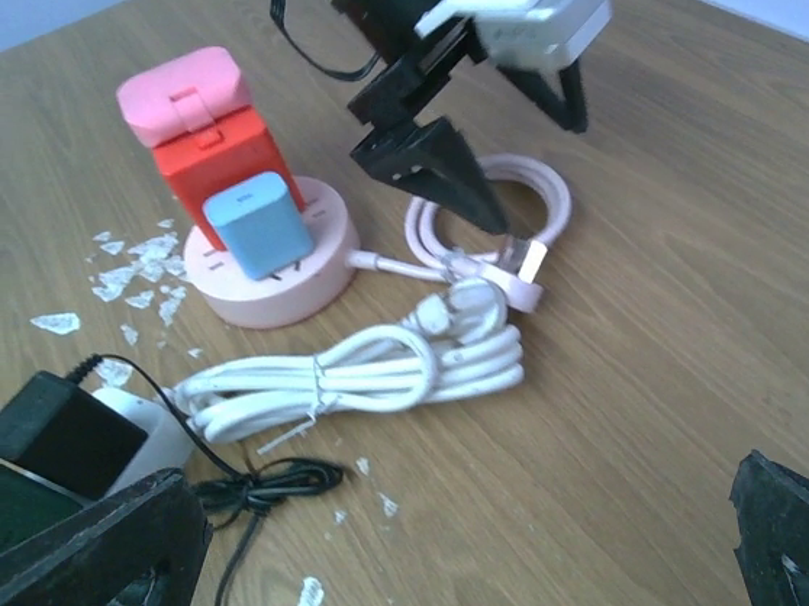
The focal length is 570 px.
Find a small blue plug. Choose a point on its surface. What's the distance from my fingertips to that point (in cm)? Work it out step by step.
Where the fingertips would meet: pixel (469, 498), depth ≈ 9.6 cm
Small blue plug: pixel (263, 231), depth ≈ 29.6 cm
Ahead = object depth - fingertip depth = 29.6 - 9.6 = 20.0 cm
Right of the fingertips ≈ -10.7 cm
Down from the fingertips ≈ -7.1 cm
Total distance = √(ahead² + right² + down²) = √(20.0² + (-10.7)² + (-7.1)²) = 23.8 cm
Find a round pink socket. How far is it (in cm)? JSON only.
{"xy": [300, 293], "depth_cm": 31.7}
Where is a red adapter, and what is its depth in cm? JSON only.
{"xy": [210, 144], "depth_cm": 29.5}
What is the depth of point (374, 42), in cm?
27.4
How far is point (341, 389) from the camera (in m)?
0.270
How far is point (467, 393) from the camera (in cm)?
26.4
